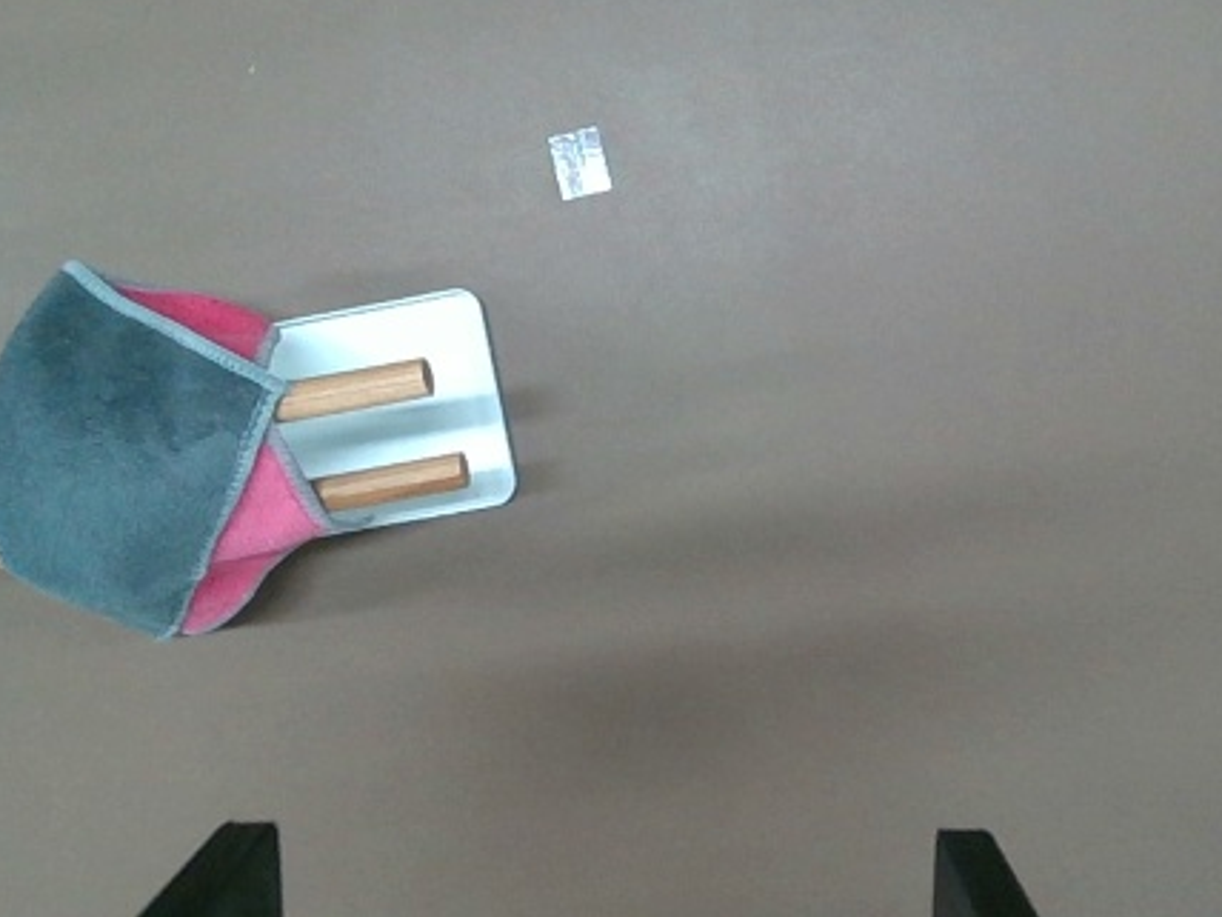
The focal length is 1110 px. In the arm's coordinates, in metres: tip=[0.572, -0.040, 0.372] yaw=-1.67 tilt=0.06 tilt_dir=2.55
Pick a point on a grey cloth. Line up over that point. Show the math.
Grey cloth: at (118, 429)
Where the gripper would land: (683, 448)
Gap right in the image ≈ -0.208 m
Gap up in the image ≈ 0.030 m
Image right, in the arm's axes = (cos(yaw), sin(yaw)) = (cos(-1.67), sin(-1.67)) = (-0.099, -0.995)
Image up, in the arm's axes = (-sin(yaw), cos(yaw)) = (0.995, -0.099)
Move = gap right × image right + gap up × image up = -0.208 × (-0.099, -0.995) + 0.030 × (0.995, -0.099) = (0.050, 0.204) m
Goal = tip + move = (0.572, -0.040) + (0.050, 0.204) = (0.622, 0.164) m
Length of the move = √(0.050² + 0.204²) = 0.210 m
Lined up before the move (within 0.02 m)? 0.210 ≥ 0.02, so no
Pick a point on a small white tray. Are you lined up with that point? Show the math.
Small white tray: at (435, 329)
Where the gripper would land: (683, 448)
Gap right in the image ≈ -0.118 m
Gap up in the image ≈ 0.060 m
Image right, in the arm's axes = (cos(yaw), sin(yaw)) = (cos(-1.67), sin(-1.67)) = (-0.099, -0.995)
Image up, in the arm's axes = (-sin(yaw), cos(yaw)) = (0.995, -0.099)
Move = gap right × image right + gap up × image up = -0.118 × (-0.099, -0.995) + 0.060 × (0.995, -0.099) = (0.071, 0.111) m
Goal = tip + move = (0.572, -0.040) + (0.071, 0.111) = (0.643, 0.071) m
Length of the move = √(0.071² + 0.111²) = 0.132 m
Lined up (within 0.02 m)? 0.132 ≥ 0.02, so no
